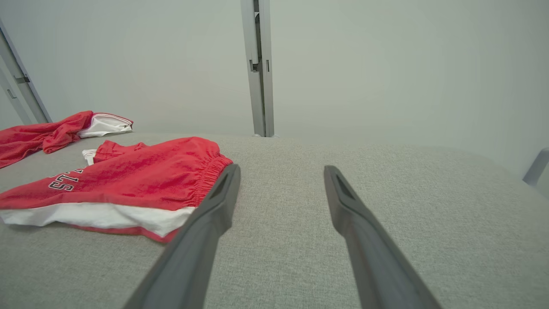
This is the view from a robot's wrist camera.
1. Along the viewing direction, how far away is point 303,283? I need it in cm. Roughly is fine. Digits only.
19
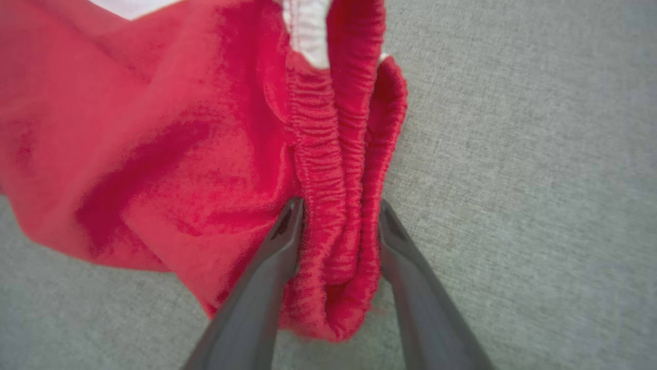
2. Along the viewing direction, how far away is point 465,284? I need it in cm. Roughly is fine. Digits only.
9
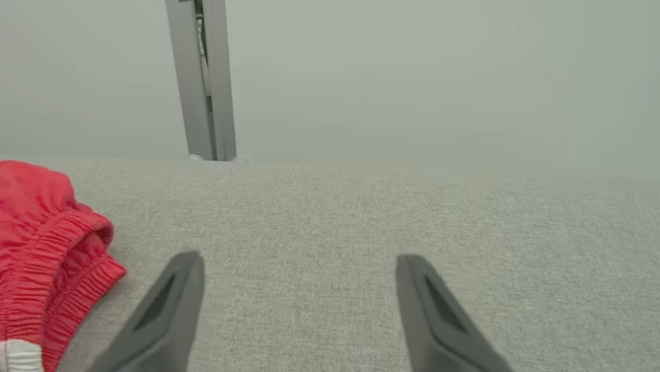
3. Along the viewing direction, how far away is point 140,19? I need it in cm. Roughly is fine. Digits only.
66
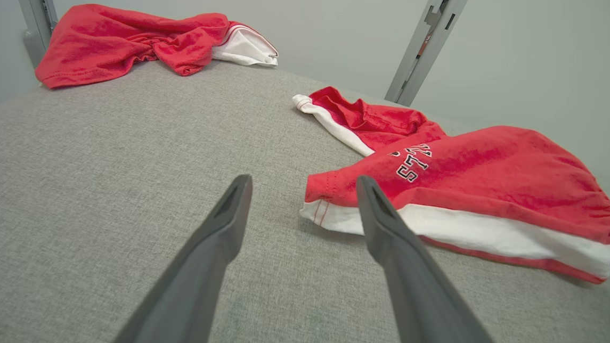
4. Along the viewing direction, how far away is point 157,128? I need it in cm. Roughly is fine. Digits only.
24
